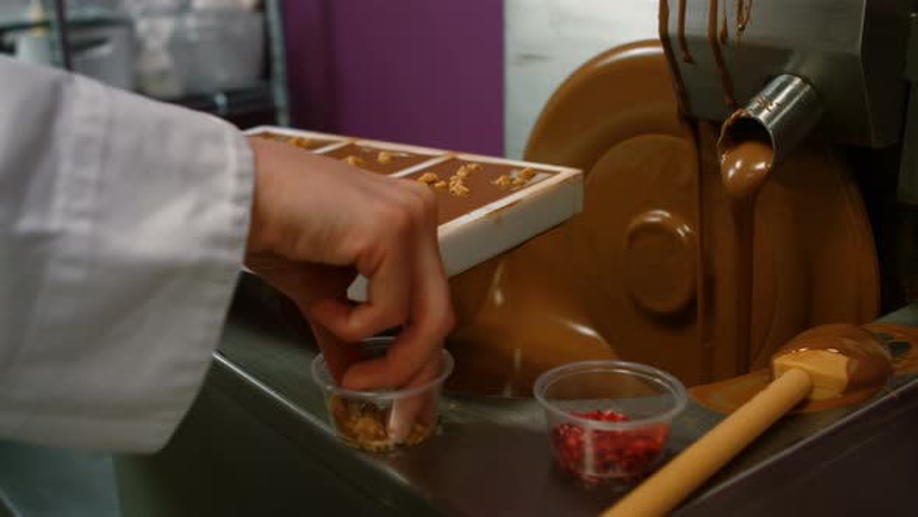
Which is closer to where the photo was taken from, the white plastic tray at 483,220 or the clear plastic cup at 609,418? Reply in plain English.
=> The nearer one is the clear plastic cup.
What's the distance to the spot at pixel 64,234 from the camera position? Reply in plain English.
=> Approximately 60cm.
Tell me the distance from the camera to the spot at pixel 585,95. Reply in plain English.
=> Maybe 97cm.
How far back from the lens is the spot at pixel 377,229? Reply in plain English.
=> I'd estimate 63cm.
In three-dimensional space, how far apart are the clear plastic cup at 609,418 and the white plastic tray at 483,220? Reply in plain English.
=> Straight line: 18cm.
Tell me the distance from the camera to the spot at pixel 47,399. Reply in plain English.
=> The camera is 63cm from the spot at pixel 47,399.
